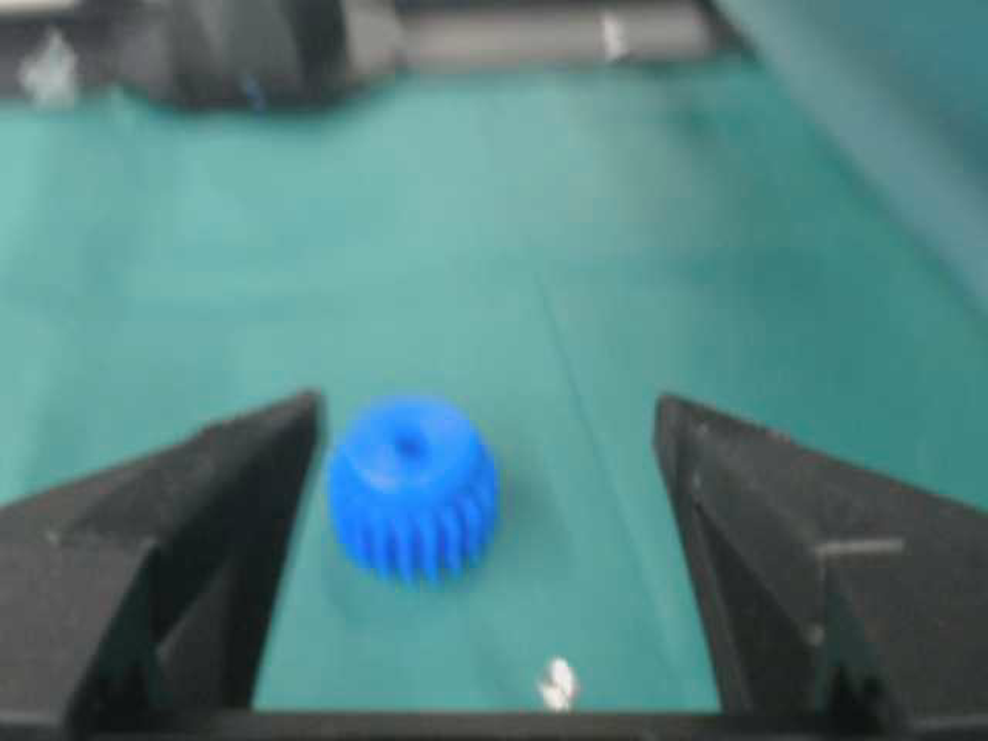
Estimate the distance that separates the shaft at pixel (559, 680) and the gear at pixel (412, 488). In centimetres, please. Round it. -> Around 9 cm.
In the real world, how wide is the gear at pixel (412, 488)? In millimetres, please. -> Around 65 mm.
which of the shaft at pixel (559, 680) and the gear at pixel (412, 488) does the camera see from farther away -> The gear.
